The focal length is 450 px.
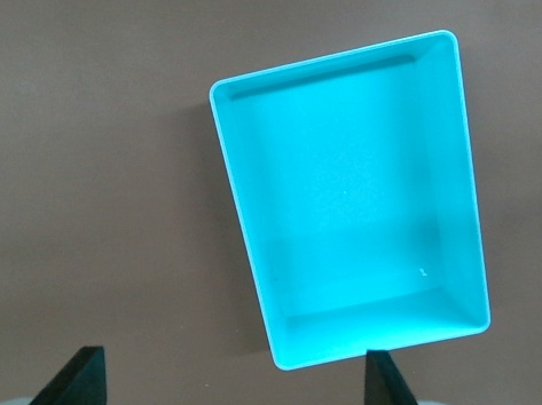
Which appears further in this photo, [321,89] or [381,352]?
[321,89]

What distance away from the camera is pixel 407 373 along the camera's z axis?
23.74 inches

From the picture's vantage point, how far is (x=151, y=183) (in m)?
0.549

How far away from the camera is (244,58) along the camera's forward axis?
20.39 inches

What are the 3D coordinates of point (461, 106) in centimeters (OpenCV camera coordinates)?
(18.2, -9.1, 42.2)

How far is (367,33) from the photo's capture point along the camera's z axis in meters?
0.512

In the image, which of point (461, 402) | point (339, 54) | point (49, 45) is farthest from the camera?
point (461, 402)

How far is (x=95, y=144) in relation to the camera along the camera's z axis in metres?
0.540

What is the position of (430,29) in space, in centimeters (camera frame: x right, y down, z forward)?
(18.5, -20.1, 51.0)

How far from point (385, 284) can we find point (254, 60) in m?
0.324

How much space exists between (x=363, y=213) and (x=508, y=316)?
0.243m

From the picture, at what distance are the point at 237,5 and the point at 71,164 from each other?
10.95 inches

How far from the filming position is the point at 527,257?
568 millimetres

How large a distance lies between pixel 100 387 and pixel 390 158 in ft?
1.497

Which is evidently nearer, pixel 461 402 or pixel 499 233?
pixel 499 233

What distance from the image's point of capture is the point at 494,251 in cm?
56.6

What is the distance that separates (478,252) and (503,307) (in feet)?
0.592

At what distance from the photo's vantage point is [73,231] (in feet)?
1.847

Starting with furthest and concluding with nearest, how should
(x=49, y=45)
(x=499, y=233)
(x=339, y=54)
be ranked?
(x=499, y=233)
(x=49, y=45)
(x=339, y=54)

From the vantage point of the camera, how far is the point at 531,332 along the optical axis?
0.589m

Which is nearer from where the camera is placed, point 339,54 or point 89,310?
point 339,54

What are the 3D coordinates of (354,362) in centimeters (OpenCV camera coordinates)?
(11.3, 21.6, 60.0)

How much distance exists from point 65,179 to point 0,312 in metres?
0.210
